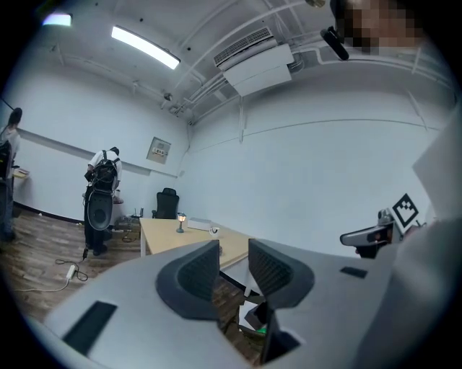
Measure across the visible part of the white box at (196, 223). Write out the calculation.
True size ≈ 25.9 cm
Edge pixels: (188, 222), (211, 226)
Apparent size = sqrt((211 - 188)^2 + (226 - 222)^2) = 23 px
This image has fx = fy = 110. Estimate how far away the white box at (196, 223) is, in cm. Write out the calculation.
Depth = focal length * true size / apparent size = 110 * 25.9 / 23 = 123.9 cm
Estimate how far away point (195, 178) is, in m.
2.198
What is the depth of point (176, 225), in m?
1.088
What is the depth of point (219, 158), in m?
1.874
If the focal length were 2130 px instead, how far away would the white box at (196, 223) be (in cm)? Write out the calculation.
Depth = focal length * true size / apparent size = 2130 * 25.9 / 23 = 2398.6 cm
